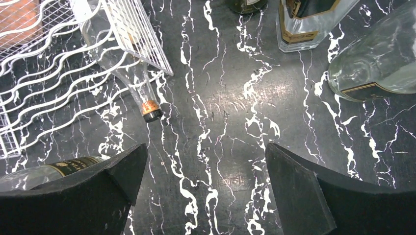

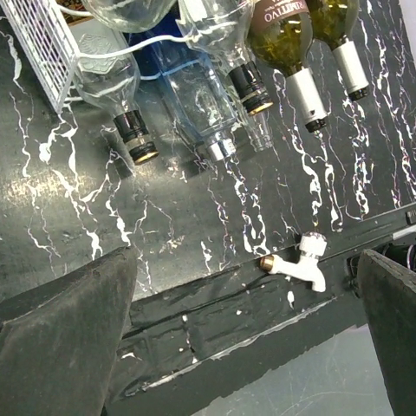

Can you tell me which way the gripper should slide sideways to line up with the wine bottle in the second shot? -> right
